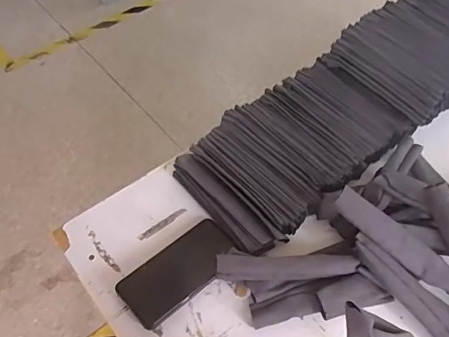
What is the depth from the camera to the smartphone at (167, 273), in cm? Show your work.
Opposite edges: (130, 310), (225, 234)
Actual span across the view ≈ 16.2 cm
Apparent span = √((225 - 130)² + (310 - 234)²) = 122 px
Focal length ≈ 420 px
Distance from the camera = focal length · actual span / apparent span = 420 · 16.2 / 122 = 55.8 cm
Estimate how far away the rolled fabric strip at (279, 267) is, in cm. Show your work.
Opposite edges: (216, 267), (356, 267)
Actual span across the view ≈ 17.8 cm
Apparent span = 356 - 216 = 140 px
Distance from the camera = focal length · actual span / apparent span = 420 · 17.8 / 140 = 53.4 cm
